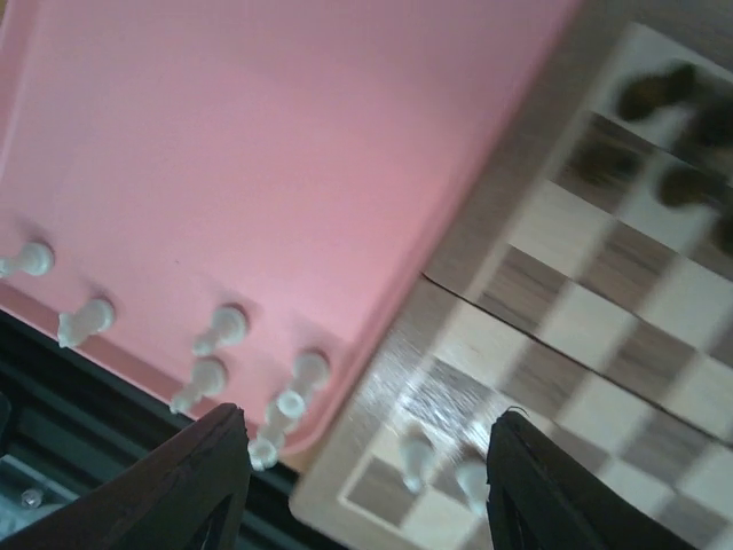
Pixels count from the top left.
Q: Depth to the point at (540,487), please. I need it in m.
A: 0.068 m
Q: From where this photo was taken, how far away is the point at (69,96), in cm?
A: 21.7 cm
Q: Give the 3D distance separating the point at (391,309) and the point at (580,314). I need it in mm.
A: 81 mm
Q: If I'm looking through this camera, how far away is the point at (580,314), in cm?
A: 18.7 cm
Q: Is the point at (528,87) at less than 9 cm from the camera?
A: no
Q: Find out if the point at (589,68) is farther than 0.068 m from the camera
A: yes
